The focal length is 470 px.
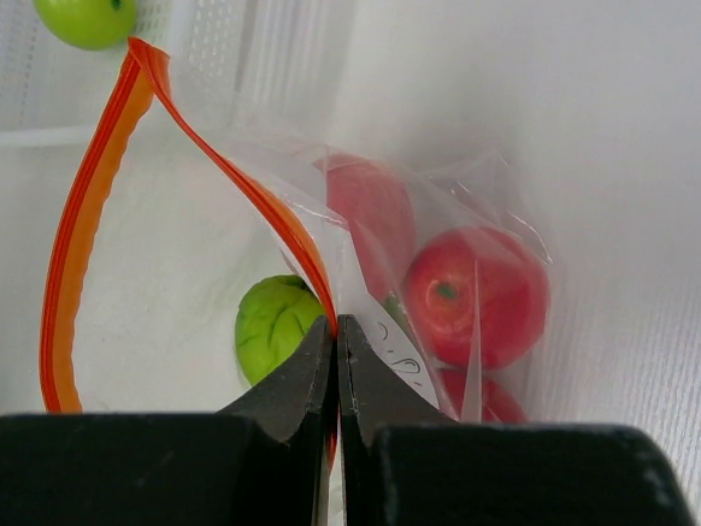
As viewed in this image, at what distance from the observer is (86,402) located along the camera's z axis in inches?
17.22

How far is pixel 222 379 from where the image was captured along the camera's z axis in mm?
375

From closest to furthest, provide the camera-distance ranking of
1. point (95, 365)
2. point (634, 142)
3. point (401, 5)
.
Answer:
point (634, 142) < point (401, 5) < point (95, 365)

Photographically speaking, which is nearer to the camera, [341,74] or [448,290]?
[448,290]

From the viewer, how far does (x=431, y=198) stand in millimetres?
305

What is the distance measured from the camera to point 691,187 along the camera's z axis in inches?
10.05

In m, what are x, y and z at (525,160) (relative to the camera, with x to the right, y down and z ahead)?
(0.109, -0.064, 0.294)

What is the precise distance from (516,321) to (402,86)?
0.185 meters

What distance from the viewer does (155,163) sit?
16.99 inches

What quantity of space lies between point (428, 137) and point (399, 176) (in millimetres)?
36

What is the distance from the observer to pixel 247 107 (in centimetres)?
38.8

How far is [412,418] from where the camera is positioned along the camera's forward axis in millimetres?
75

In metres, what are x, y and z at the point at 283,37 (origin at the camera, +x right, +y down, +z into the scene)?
(-0.055, -0.185, 0.385)

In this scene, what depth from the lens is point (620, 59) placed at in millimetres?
277

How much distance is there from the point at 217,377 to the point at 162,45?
31.1 centimetres

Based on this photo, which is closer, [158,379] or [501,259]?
[501,259]

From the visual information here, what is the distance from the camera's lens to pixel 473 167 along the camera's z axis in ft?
1.008

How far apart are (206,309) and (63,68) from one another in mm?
337

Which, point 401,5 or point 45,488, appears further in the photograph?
point 401,5

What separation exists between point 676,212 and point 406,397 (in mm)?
247

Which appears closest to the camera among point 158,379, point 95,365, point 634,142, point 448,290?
point 448,290

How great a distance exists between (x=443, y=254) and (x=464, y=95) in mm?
127

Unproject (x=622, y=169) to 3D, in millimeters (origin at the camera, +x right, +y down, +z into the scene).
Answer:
(157, -54, 271)
